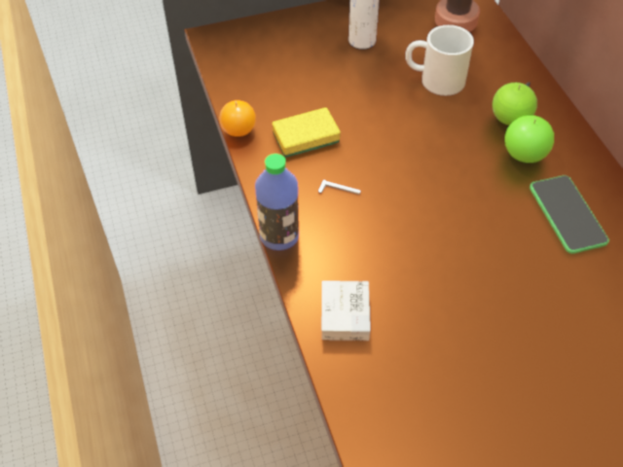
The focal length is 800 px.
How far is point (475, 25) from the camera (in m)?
1.62
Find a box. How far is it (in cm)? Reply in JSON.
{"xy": [346, 310], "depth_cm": 118.7}
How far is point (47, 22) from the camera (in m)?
2.91
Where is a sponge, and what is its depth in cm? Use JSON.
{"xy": [306, 132], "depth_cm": 141.3}
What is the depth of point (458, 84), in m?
1.50
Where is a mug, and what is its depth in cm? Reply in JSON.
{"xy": [441, 65], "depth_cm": 145.7}
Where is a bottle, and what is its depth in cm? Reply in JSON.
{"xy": [277, 204], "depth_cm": 119.9}
